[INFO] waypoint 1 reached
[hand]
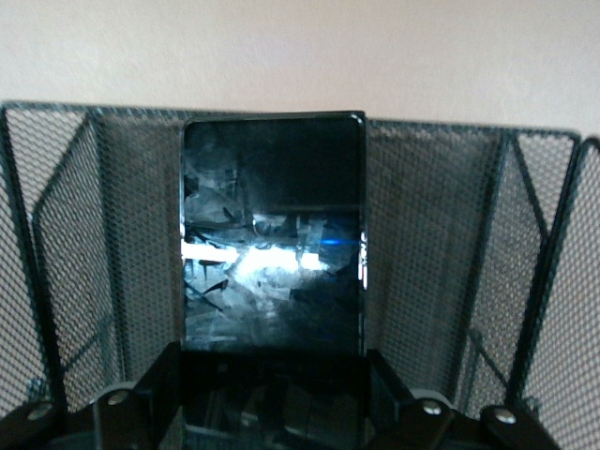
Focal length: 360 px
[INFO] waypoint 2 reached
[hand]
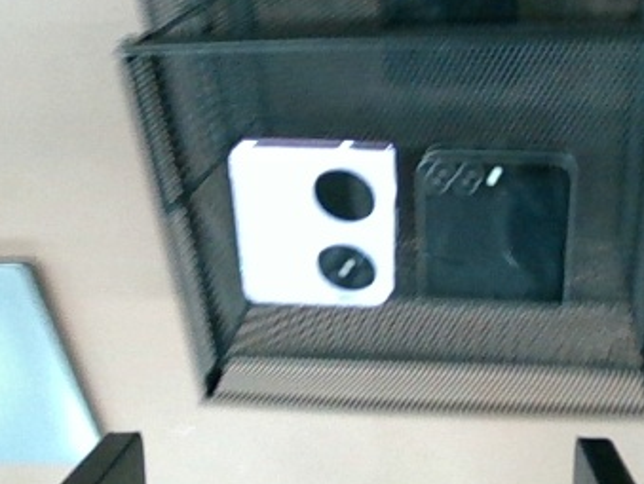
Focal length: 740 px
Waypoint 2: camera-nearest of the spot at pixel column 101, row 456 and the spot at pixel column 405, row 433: The spot at pixel column 101, row 456.
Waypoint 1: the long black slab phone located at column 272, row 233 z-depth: 5.4 inches.
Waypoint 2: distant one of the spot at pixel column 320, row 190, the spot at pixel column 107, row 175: The spot at pixel column 107, row 175.
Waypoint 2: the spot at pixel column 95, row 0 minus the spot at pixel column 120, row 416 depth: -7.9 inches.
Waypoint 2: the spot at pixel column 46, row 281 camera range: 24.1 inches.
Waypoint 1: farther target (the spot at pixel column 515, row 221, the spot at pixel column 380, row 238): The spot at pixel column 380, row 238.
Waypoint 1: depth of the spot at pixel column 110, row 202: 8.7 inches.
